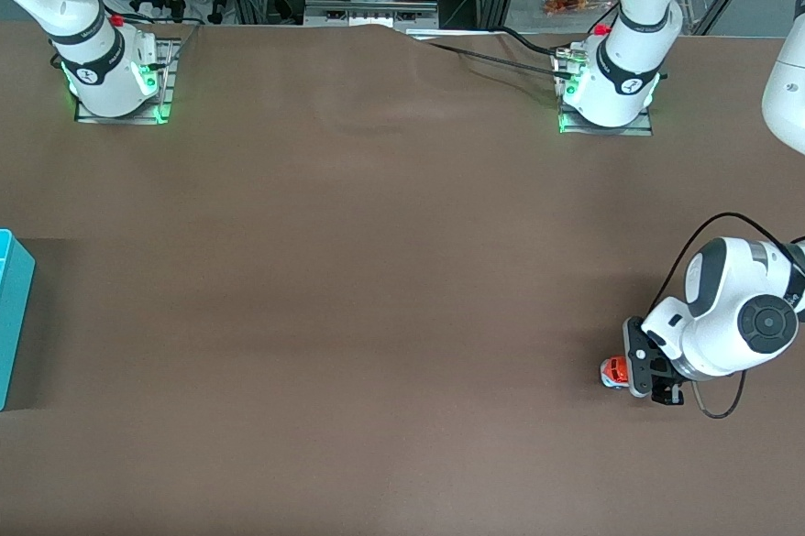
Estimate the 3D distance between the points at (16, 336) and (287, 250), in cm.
52.1
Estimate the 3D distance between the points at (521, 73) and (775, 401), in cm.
81.4
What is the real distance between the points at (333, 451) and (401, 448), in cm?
11.7
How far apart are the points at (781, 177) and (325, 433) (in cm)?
105.2
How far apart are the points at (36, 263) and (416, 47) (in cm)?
88.7
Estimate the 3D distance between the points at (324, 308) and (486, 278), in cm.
31.4
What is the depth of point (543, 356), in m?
1.087
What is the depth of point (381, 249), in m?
1.159
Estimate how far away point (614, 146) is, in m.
1.231
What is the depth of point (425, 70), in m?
1.257
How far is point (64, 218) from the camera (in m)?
1.184
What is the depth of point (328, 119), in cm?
123.1
